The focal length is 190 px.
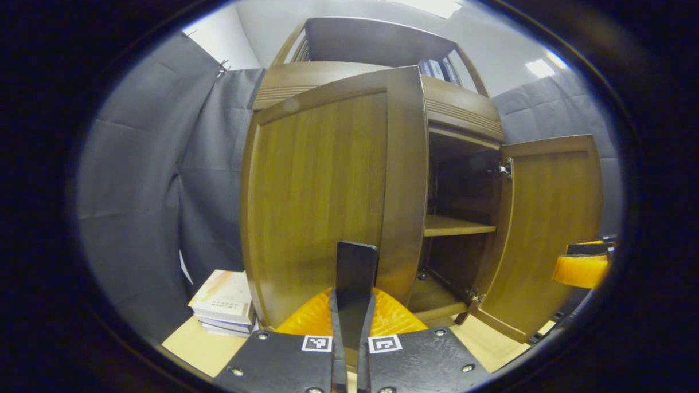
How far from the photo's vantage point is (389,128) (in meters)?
0.136

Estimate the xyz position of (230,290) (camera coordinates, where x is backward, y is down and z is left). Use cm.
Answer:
(-38.5, 30.8, 34.7)

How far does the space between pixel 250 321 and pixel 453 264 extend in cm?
65.4

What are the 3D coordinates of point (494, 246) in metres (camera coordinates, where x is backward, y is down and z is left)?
(-0.346, 0.142, -0.374)

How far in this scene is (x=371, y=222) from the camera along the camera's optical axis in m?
0.144

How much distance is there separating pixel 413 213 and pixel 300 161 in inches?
4.76

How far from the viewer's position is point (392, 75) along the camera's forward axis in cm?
13.0

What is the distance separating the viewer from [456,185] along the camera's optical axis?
57.6 centimetres

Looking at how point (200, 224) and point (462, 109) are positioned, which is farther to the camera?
point (200, 224)

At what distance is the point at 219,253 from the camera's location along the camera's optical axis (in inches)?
29.04

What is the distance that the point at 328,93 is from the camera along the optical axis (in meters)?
0.161

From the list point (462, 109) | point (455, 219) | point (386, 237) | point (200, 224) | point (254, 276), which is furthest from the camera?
point (200, 224)

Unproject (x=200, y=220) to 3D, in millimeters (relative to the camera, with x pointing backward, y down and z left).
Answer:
(-711, 136, 772)

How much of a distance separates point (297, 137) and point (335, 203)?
0.092m

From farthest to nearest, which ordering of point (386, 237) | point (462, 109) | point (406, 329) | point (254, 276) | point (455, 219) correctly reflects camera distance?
point (455, 219), point (462, 109), point (254, 276), point (386, 237), point (406, 329)

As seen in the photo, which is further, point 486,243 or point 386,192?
point 486,243

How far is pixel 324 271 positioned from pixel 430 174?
2.255ft

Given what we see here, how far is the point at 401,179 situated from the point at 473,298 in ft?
1.718

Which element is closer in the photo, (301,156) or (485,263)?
(301,156)

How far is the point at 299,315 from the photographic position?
88 mm

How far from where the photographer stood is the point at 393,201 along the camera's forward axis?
0.136 m

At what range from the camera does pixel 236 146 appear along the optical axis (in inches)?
31.21

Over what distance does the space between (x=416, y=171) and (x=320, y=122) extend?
10.7cm
